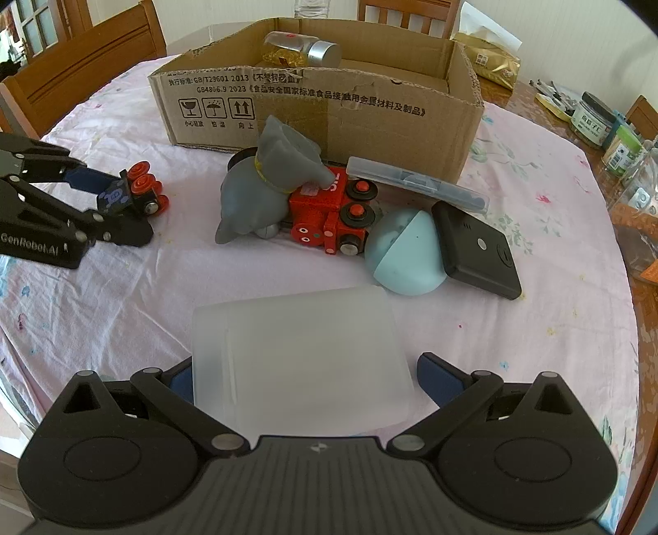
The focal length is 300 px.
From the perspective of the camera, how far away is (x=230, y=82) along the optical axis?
0.176 metres

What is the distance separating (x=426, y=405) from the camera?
133 millimetres

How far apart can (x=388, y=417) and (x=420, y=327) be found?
0.063 meters

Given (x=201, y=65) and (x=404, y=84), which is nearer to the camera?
(x=404, y=84)

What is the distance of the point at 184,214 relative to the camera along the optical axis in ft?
0.656

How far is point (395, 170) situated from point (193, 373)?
0.483 ft

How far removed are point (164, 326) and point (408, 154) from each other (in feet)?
0.622

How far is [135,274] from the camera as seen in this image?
17.4 centimetres

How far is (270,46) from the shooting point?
280 millimetres

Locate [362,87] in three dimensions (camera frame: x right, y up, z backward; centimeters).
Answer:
(2.7, 11.9, -16.0)

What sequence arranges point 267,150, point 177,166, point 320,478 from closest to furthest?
point 320,478, point 267,150, point 177,166

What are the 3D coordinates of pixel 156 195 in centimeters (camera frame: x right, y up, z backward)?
(-11.2, 6.0, -18.6)

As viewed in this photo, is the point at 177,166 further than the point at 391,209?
Yes

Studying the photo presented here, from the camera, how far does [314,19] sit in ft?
0.968

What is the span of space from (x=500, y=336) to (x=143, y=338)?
8.28 inches

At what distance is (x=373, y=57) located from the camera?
12.85 inches

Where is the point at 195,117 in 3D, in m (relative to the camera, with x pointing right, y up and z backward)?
(-0.100, 0.134, -0.210)

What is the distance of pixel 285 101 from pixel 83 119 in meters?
0.351

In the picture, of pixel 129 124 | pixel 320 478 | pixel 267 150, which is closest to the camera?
pixel 320 478

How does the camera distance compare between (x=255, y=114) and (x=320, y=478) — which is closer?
(x=320, y=478)

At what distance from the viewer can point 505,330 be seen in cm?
16.1

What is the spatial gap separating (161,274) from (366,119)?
165mm

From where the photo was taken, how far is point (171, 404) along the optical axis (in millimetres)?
67
